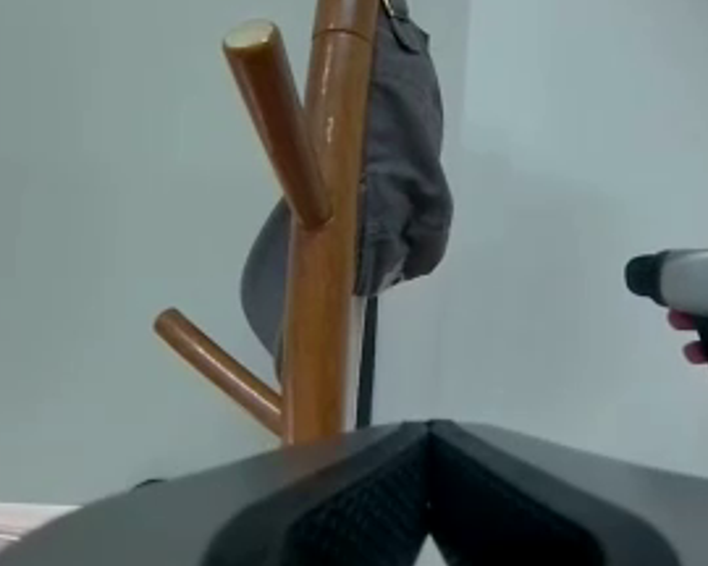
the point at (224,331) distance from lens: 658 mm.
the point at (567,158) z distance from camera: 570 mm.
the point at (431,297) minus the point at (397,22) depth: 377 mm.
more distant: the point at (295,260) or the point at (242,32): The point at (295,260).
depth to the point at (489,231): 536 mm.
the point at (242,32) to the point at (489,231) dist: 494 mm.
